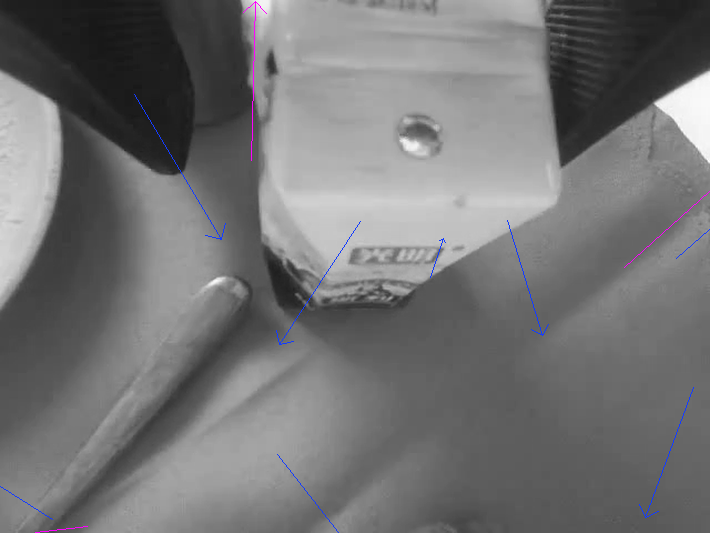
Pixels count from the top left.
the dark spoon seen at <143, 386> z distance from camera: 163 mm.
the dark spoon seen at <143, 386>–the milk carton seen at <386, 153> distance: 117 mm.
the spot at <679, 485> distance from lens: 182 mm.
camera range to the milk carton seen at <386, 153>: 81 mm.
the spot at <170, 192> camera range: 176 mm.
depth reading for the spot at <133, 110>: 93 mm.
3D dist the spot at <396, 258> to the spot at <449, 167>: 25 mm.
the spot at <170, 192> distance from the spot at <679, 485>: 192 mm.
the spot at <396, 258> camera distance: 103 mm.
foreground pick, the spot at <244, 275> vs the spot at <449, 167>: The spot at <449, 167>.
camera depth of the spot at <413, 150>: 81 mm.
